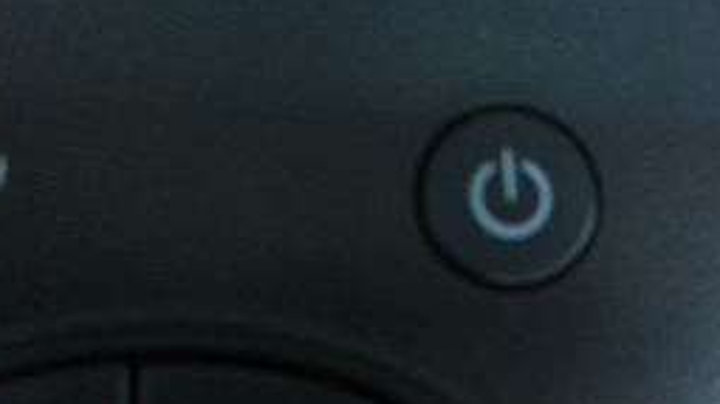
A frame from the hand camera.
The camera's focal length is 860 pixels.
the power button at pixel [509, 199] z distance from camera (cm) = 6
